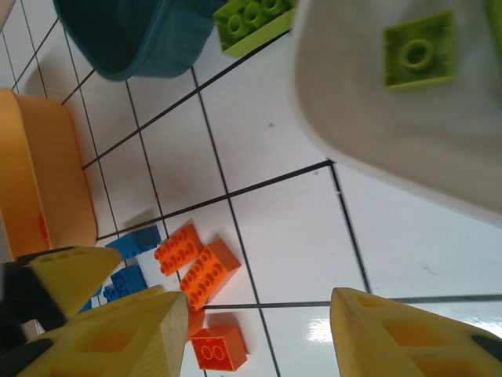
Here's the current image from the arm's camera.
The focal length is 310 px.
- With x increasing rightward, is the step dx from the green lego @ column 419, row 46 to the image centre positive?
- no
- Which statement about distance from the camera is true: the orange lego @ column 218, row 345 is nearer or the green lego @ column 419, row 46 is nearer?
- the green lego is nearer
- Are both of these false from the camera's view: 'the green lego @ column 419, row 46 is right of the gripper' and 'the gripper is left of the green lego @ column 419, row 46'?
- no
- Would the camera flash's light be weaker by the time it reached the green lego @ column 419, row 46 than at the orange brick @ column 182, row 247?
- no
